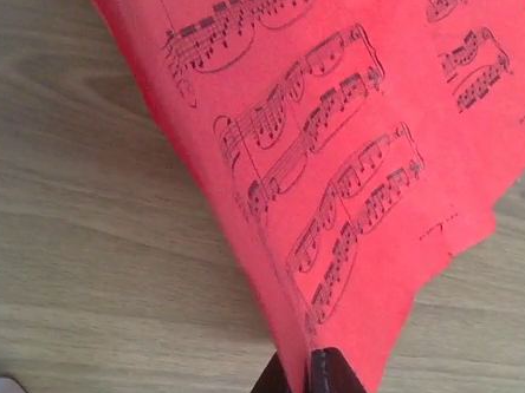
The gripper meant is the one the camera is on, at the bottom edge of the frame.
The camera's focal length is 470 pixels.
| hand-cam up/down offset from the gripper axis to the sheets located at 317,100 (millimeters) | up 27 |
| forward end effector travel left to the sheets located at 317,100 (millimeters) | 137 |
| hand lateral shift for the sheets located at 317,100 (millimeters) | right 5 |
